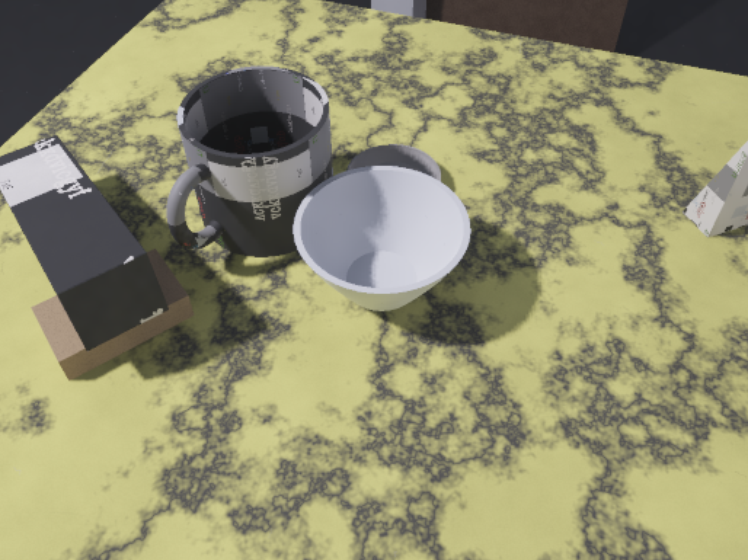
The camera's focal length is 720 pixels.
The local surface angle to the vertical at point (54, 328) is 90°.
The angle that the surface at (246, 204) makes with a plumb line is 0°.
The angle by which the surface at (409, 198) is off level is 63°.
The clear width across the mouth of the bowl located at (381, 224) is 0.09 m.
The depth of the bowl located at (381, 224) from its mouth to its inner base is 0.05 m.
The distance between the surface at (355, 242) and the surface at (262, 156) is 0.08 m.
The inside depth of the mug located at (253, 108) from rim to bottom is 0.07 m.
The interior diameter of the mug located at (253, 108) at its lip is 0.08 m.
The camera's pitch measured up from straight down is 39°.
